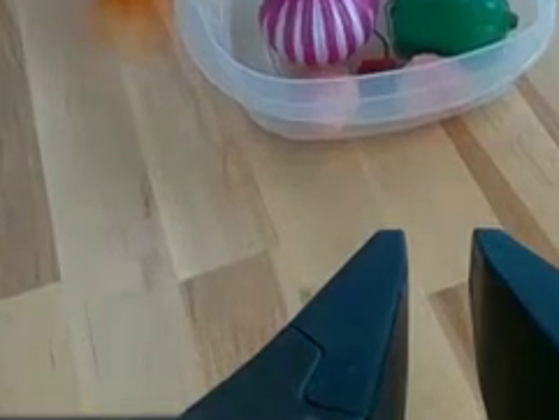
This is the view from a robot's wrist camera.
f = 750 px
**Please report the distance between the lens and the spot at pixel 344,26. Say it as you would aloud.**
Thirteen inches.

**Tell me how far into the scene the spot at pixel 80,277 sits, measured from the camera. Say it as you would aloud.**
Thirteen inches.

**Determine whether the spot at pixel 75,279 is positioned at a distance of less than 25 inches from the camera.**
Yes.

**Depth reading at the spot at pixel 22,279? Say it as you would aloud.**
Thirteen inches.

